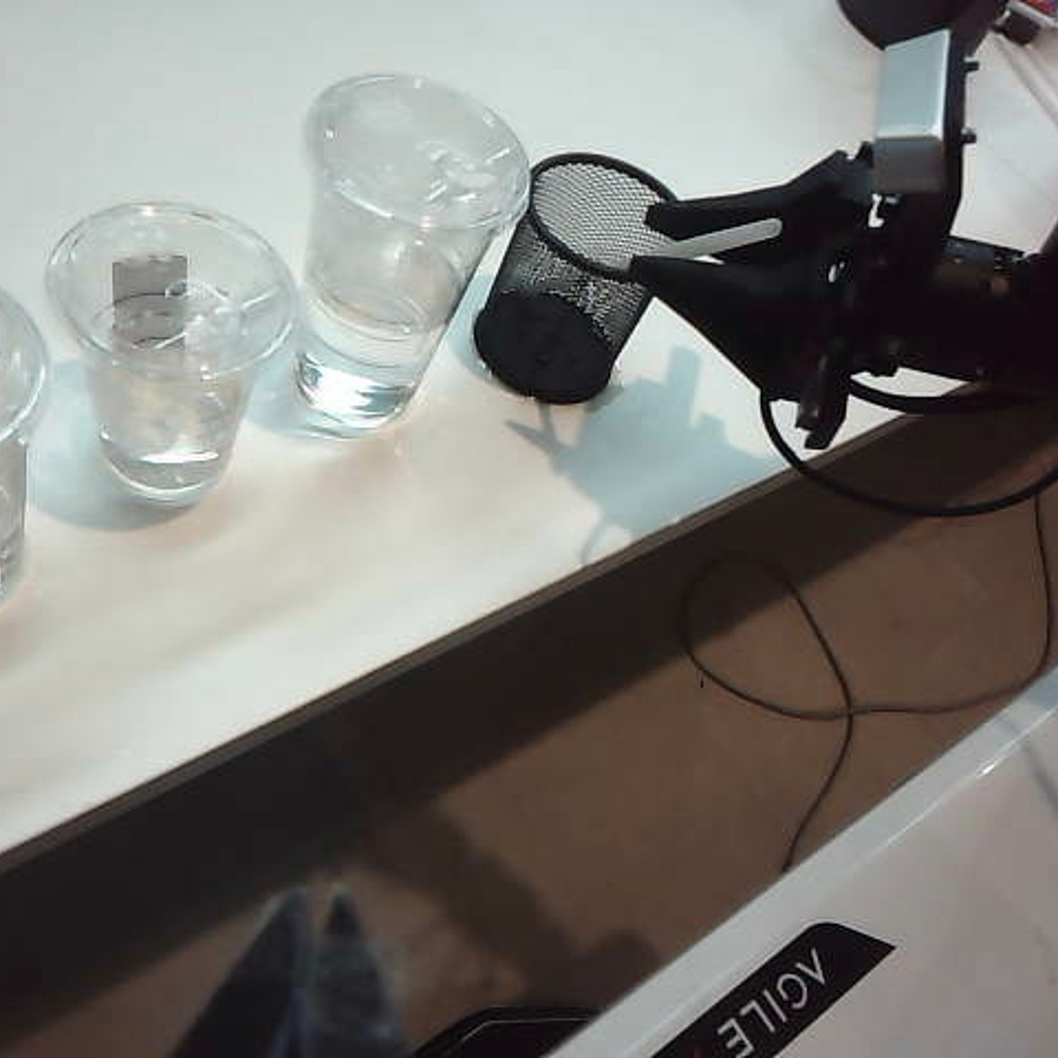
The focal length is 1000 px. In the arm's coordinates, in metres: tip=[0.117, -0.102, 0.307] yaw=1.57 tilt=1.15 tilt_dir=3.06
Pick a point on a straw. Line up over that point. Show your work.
Straw: pixel (721, 236)
Going straight down, the gripper lands: below the picture
Offset right in the picture ≈ 0.178 m
Offset up in the picture ≈ 0.356 m
Picture right, in the arm's axes = (cos(yaw), sin(yaw)) = (cos(1.57), sin(1.57)) = (0.001, 1.000)
Picture up, in the arm's axes = (-sin(yaw), cos(yaw)) = (-1.000, 0.001)
Move = offset right × picture right + offset up × picture up = 0.178 × (0.001, 1.000) + 0.356 × (-1.000, 0.001) = (-0.356, 0.178) m
Goal = tip + move = (0.117, -0.102) + (-0.356, 0.178) = (-0.239, 0.076) m
Length of the move = √((-0.356)² + 0.178²) = 0.398 m
Lined up already (within 0.02 m)? 0.398 ≥ 0.02, so no
